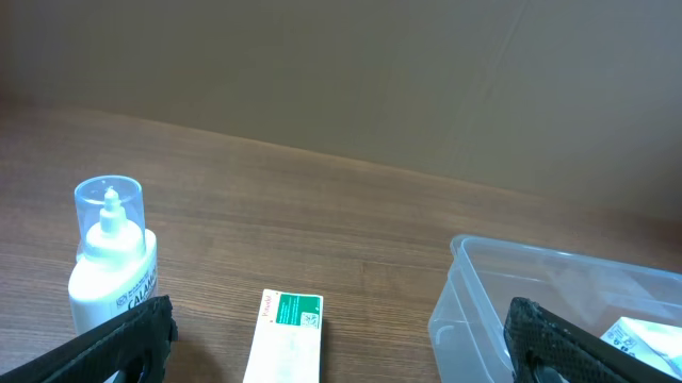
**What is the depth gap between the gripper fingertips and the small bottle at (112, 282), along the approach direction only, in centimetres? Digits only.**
7.4

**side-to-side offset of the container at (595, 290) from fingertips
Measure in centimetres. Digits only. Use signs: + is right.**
23.5

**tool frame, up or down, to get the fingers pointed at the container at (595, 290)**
down

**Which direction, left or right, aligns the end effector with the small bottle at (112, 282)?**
left

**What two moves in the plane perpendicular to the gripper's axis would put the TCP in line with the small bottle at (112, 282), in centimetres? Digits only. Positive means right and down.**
-12.4, 5.3

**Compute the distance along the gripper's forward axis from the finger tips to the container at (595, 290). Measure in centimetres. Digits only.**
17.6

